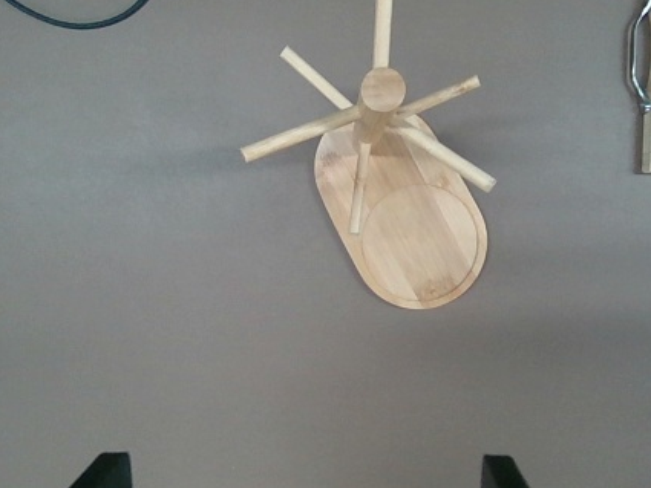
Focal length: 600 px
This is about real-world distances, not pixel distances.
Checking: how far is the spot at pixel <472, 348> from the spot at pixel <360, 288>?

14 cm

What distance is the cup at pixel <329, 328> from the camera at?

not in the image

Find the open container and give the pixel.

open container not visible

Locate a rack and estimate the distance from the camera (centimeters).

<409, 221>, 60 cm

